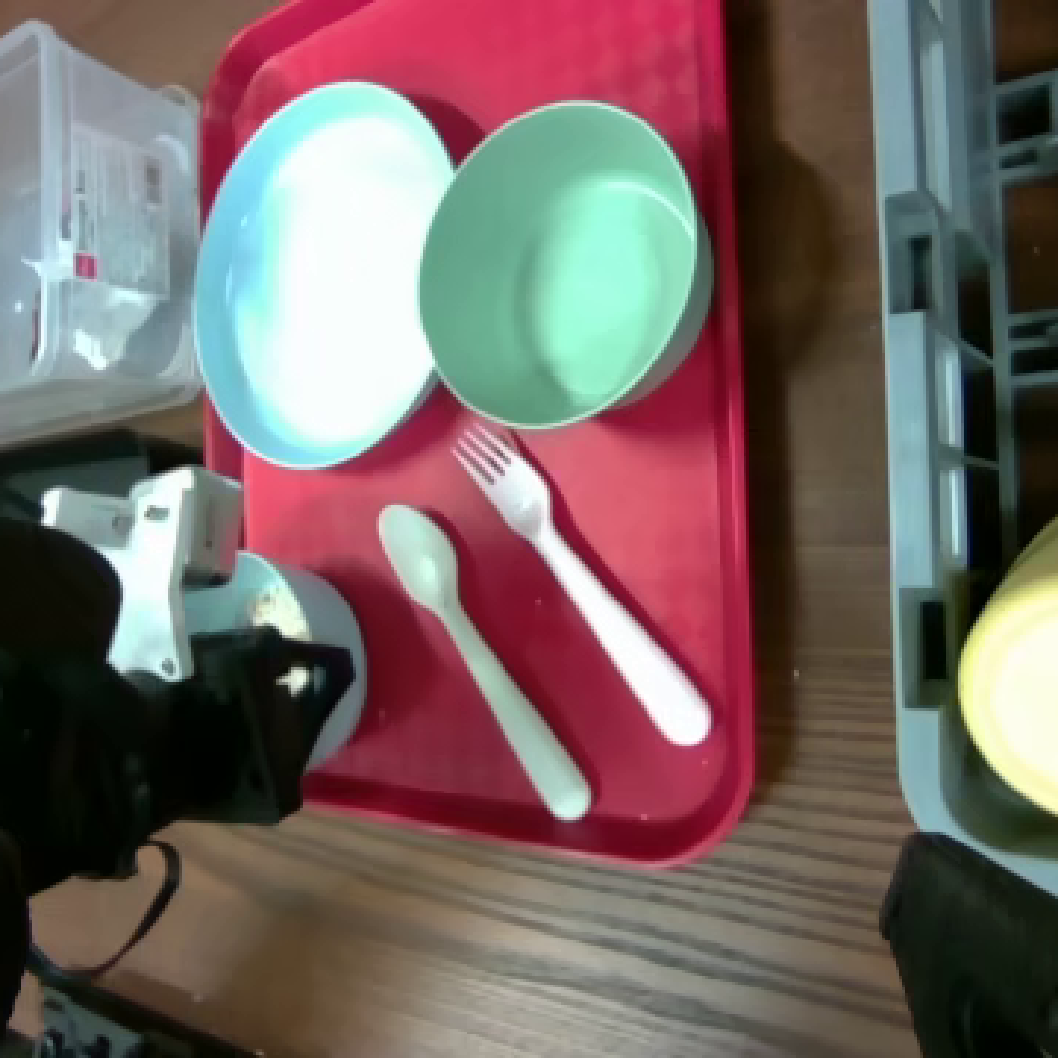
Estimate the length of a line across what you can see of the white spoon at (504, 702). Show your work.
Physical size ~ 15.6 cm
Edges: (393, 507), (571, 819)
Apparent size = sqrt((571 - 393)**2 + (819 - 507)**2) = 359 px
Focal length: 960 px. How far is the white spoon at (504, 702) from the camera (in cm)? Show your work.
Distance = focal length * physical size / apparent size = 960 * 15.6 / 359 = 41.7 cm
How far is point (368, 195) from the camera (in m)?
0.463
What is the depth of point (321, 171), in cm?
48.2
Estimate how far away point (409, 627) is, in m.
0.446
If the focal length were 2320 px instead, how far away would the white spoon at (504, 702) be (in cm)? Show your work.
Distance = focal length * physical size / apparent size = 2320 * 15.6 / 359 = 100.8 cm
